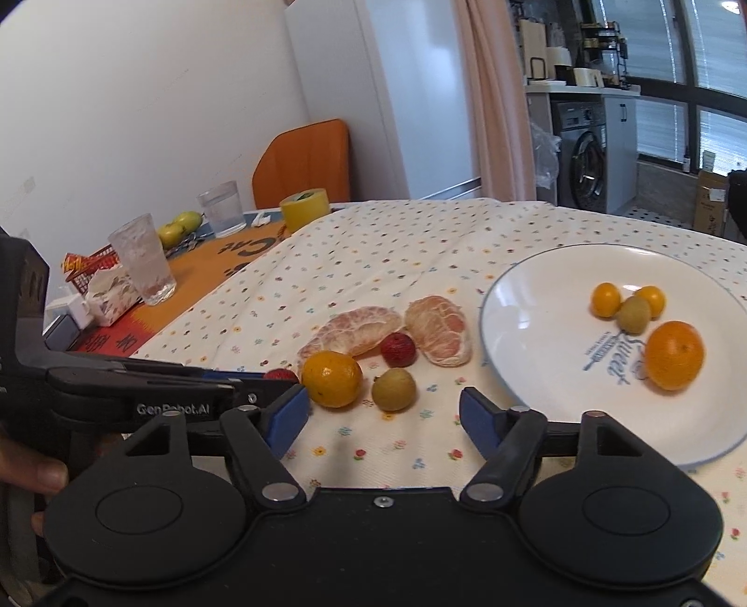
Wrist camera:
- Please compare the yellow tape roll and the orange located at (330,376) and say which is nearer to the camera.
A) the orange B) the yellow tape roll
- A)
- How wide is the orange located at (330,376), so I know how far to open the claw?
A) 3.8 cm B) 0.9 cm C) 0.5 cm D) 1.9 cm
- A)
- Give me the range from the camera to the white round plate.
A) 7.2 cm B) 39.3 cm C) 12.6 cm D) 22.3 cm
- D)
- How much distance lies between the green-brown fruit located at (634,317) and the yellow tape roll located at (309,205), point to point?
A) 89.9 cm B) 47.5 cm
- B)
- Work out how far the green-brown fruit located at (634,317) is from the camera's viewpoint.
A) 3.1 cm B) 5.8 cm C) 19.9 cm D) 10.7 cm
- C)
